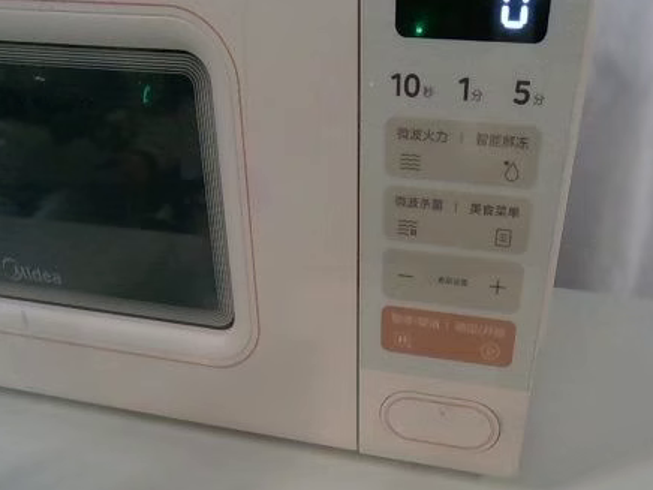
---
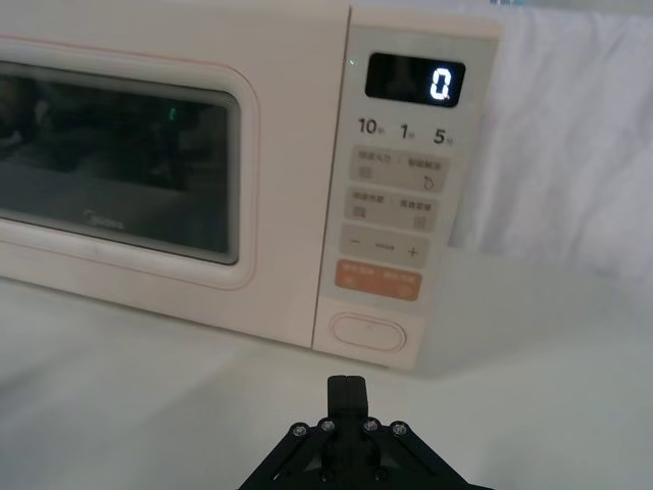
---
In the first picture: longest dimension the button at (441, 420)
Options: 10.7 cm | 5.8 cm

5.8 cm

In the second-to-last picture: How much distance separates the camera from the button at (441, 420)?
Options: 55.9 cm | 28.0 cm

28.0 cm

